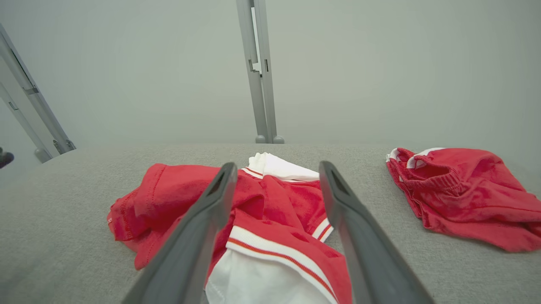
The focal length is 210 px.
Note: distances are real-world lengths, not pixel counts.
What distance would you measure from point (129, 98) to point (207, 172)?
2.673ft

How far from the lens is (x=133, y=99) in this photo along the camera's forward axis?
2.679 ft

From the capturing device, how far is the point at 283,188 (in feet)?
0.888

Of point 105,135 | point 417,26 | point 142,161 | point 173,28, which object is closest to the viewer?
point 142,161

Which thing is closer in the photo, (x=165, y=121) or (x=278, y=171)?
(x=278, y=171)

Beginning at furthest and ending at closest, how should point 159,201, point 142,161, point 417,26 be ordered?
1. point 417,26
2. point 142,161
3. point 159,201

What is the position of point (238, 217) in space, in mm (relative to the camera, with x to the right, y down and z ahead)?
(-28, 60, 190)

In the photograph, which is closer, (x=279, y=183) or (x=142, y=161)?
(x=279, y=183)

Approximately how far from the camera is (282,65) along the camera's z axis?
0.630 metres

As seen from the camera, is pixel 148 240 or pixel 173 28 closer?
pixel 148 240

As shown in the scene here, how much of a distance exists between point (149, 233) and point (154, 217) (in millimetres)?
43

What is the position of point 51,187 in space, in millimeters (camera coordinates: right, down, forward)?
(-424, 69, 388)

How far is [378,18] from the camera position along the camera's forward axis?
520 mm

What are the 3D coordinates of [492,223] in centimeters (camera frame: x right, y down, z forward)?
(23.8, 7.7, 21.2)

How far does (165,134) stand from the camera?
875mm

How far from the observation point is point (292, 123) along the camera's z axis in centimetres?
72.2

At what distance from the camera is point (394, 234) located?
232 mm

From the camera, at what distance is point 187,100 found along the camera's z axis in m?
0.769

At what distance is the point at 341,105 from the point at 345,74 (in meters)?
0.095

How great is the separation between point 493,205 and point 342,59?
49.5 cm

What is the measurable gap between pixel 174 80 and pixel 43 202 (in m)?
0.524

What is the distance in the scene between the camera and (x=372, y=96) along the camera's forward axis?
2.038ft

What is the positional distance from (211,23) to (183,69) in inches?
7.14
